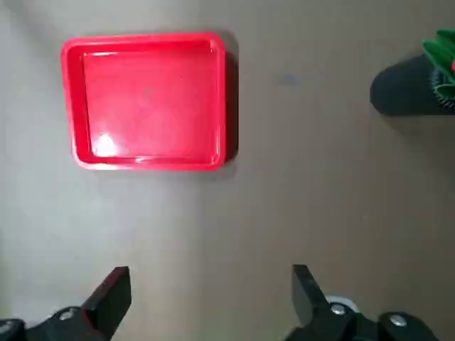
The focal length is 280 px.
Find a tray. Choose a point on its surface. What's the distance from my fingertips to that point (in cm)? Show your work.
Where the fingertips would meet: pixel (213, 268), depth ≈ 15.6 cm
Tray: pixel (149, 106), depth ≈ 57.2 cm
Ahead = object depth - fingertip depth = 57.2 - 15.6 = 41.6 cm
Right of the fingertips ≈ -15.6 cm
Down from the fingertips ≈ -19.0 cm
Straight-line distance = √(ahead² + right² + down²) = √(41.6² + (-15.6)² + (-19.0)²) = 48.3 cm
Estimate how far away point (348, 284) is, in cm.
60.0
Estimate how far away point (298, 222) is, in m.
0.586
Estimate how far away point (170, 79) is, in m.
0.557
